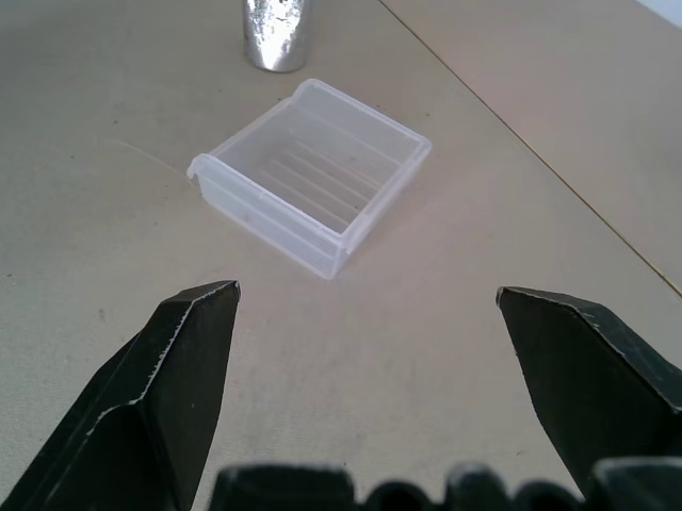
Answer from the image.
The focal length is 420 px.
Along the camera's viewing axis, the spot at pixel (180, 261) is 0.229 m out.
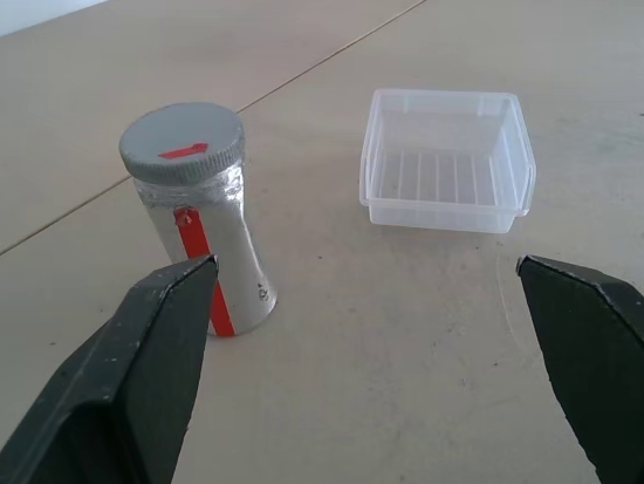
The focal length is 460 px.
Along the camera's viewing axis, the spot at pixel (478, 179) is 0.324 m out.
